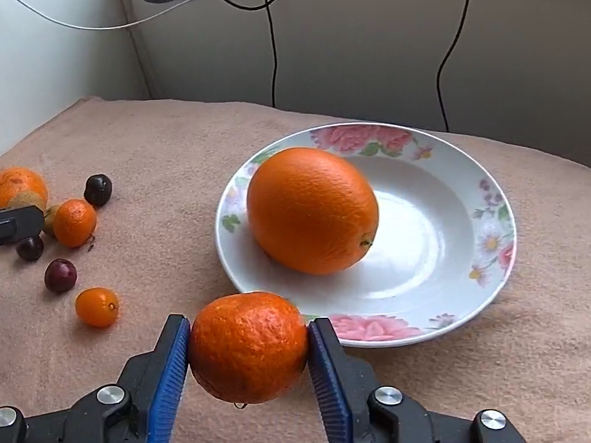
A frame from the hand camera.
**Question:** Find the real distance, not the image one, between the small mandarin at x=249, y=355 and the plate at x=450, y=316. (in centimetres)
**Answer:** 10.2

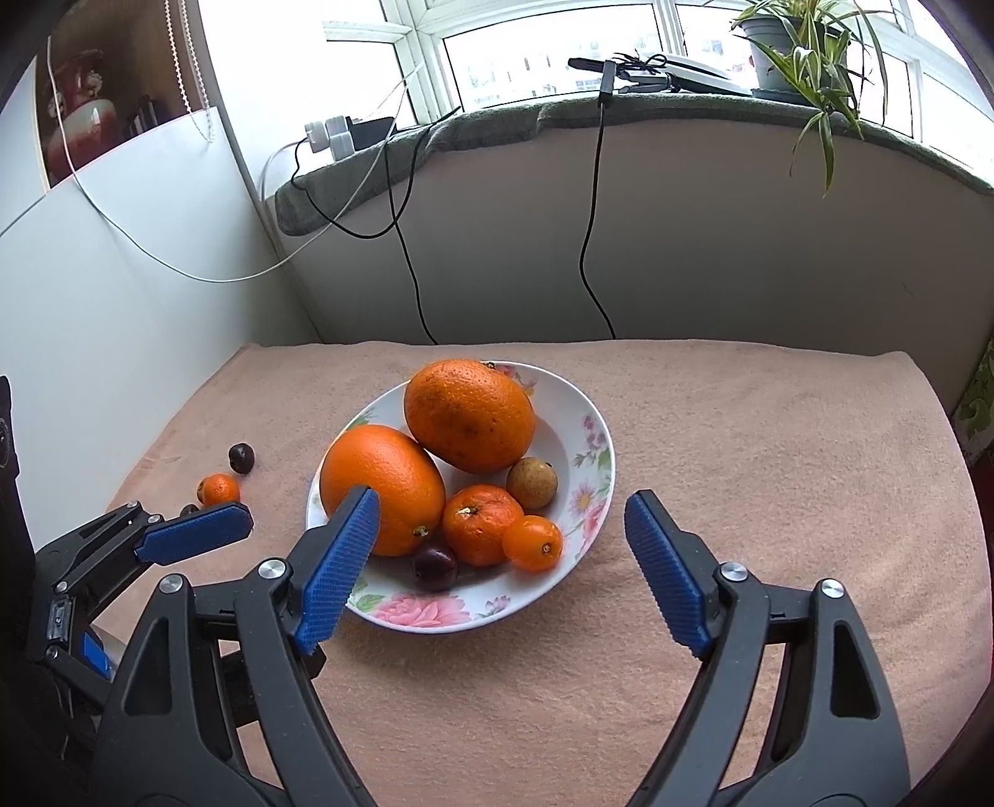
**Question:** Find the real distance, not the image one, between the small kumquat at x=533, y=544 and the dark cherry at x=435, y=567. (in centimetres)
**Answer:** 4.9

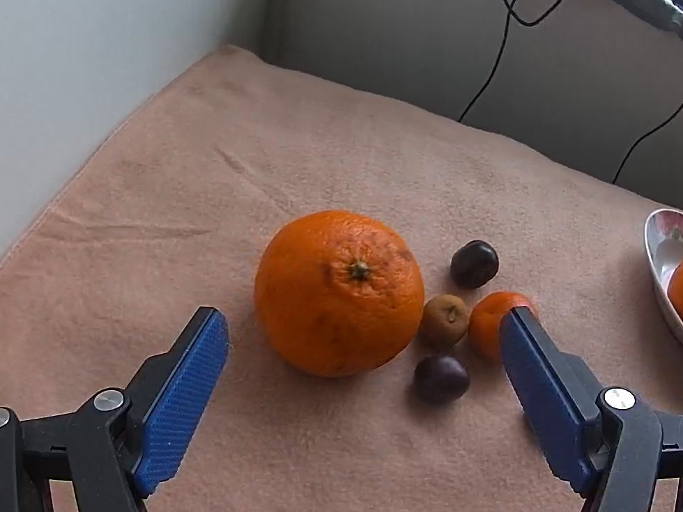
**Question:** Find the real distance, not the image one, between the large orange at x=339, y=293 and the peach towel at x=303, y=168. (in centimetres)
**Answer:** 13.4

